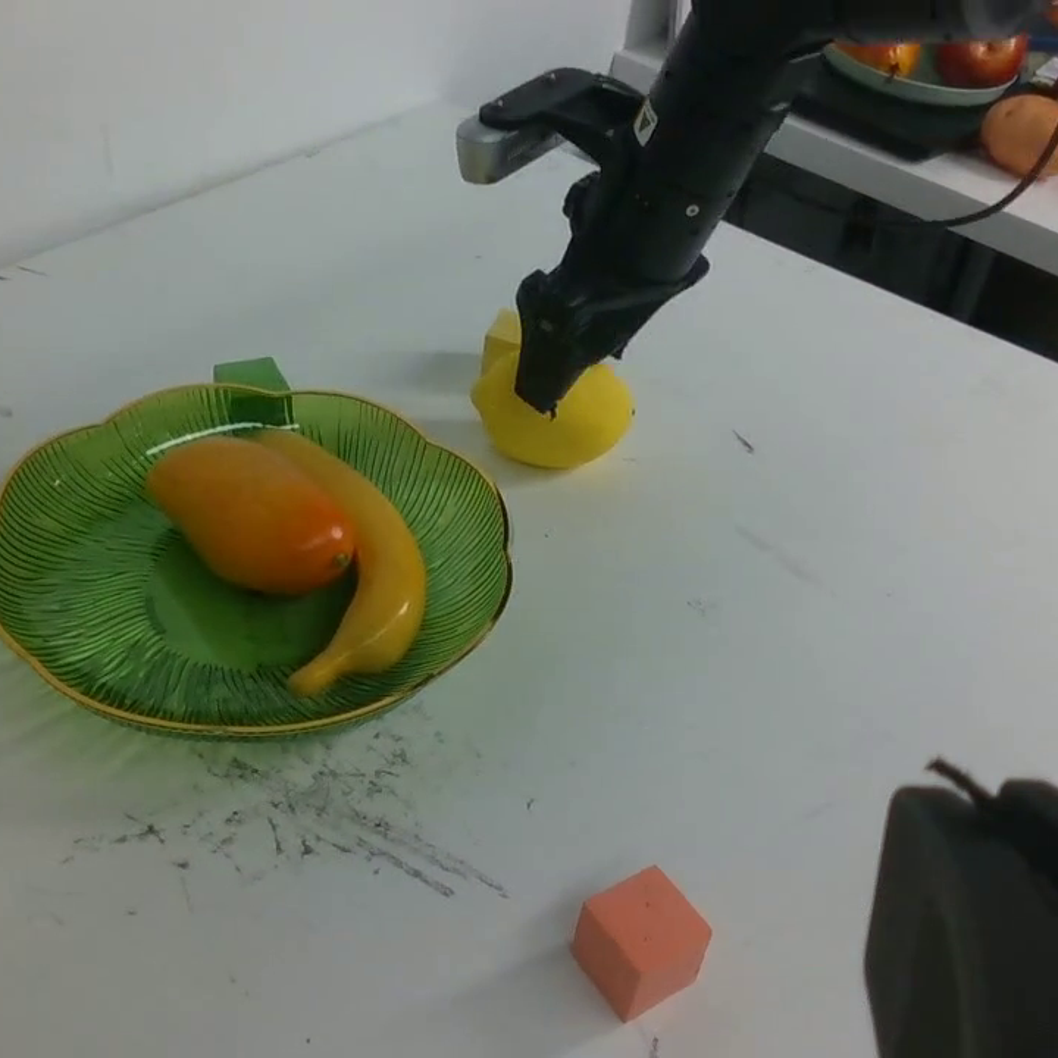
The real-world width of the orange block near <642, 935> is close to 4.7 centimetres.
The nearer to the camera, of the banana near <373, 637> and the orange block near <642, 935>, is the orange block.
